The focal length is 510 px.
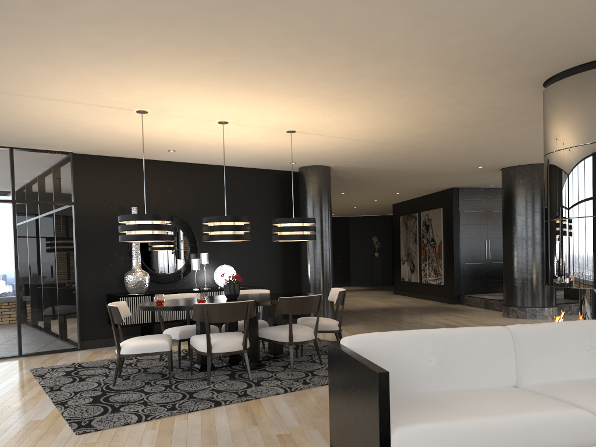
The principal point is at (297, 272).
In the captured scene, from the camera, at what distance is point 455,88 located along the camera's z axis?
187 inches

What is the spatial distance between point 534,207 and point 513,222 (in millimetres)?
437

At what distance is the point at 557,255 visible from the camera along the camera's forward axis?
4.48 m

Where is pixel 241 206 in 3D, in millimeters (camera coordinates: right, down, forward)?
(-943, -1093, 8535)

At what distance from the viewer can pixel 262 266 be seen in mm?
8767

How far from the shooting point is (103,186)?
7.32m

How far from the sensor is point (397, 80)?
14.7ft

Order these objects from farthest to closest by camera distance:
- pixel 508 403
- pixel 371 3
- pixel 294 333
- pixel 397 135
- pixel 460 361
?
pixel 397 135
pixel 294 333
pixel 371 3
pixel 460 361
pixel 508 403

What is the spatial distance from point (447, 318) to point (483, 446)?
25.4ft

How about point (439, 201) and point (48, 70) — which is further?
point (439, 201)

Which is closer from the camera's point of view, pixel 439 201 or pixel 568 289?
pixel 568 289

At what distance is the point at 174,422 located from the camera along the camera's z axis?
3.86 metres

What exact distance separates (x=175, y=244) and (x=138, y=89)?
3598 mm

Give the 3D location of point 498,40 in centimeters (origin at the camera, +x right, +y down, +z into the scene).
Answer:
(144, -167, 369)

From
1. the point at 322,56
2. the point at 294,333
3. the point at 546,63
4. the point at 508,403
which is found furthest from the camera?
the point at 294,333

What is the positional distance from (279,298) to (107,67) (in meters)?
2.64

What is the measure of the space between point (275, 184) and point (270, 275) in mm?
1583

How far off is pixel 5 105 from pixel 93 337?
3.45m

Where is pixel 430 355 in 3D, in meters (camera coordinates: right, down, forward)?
(0.71, 0.45, 2.75)

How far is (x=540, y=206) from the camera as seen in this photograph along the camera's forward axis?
9.00m

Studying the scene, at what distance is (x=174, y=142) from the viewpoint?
6651 millimetres

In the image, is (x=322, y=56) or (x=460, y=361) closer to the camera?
(x=460, y=361)

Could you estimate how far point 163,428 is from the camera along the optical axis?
3.73 m
